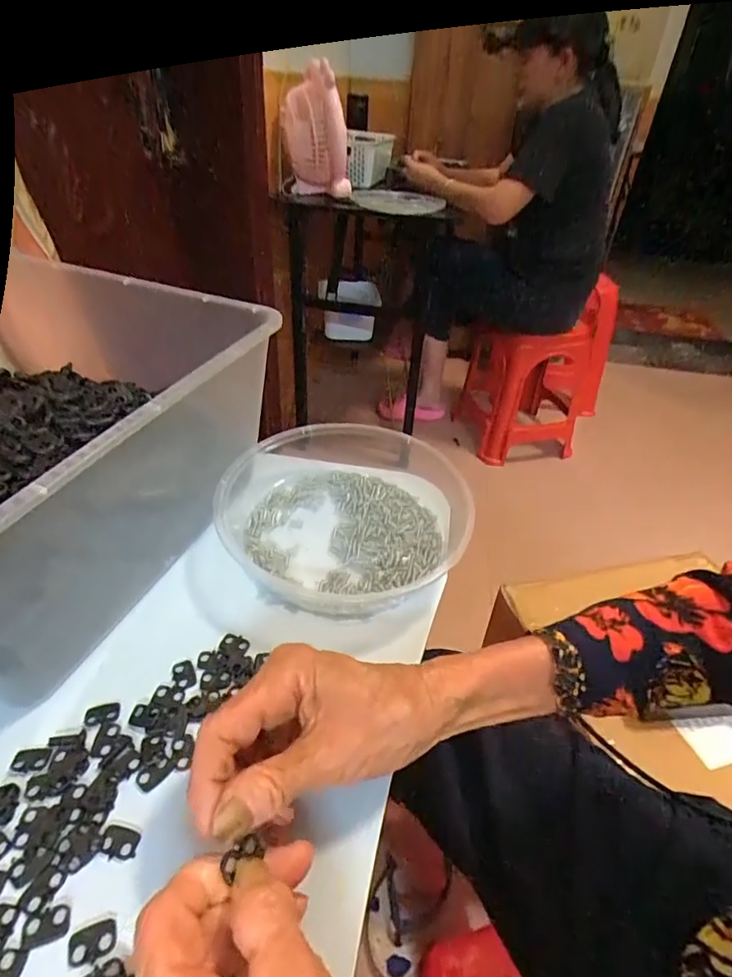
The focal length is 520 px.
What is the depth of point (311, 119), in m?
1.088
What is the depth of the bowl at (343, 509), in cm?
41.0
